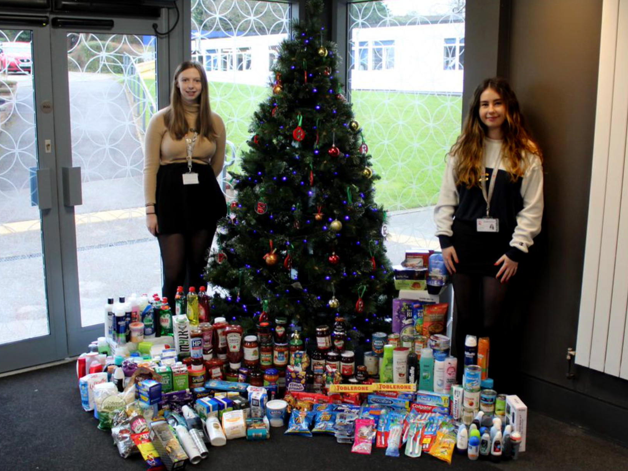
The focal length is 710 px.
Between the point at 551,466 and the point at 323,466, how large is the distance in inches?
38.6

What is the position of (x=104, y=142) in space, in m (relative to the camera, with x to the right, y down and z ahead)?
(-1.22, -0.54, 4.15)

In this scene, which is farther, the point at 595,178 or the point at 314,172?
the point at 314,172

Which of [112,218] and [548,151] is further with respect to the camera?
[112,218]

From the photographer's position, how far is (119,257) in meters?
4.35

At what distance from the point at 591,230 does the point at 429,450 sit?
1217 mm

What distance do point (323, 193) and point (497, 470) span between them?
5.49 ft

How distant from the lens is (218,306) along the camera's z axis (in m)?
4.15

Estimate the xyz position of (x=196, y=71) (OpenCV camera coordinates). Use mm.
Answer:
(-652, -909, 3947)

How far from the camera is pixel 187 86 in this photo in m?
3.94

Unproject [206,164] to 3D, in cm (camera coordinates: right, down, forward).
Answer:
(-62, -41, 410)

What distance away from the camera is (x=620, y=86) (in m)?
3.01

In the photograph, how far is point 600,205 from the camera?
10.3 feet

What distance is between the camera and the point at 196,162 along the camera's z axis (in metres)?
4.07

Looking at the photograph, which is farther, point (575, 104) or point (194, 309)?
point (194, 309)

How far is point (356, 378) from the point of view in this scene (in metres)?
3.60

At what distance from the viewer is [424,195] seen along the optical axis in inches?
176

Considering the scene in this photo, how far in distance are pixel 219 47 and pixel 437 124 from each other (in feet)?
4.81

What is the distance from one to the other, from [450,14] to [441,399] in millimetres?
2225

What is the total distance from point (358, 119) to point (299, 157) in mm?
993

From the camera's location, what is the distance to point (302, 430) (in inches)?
130
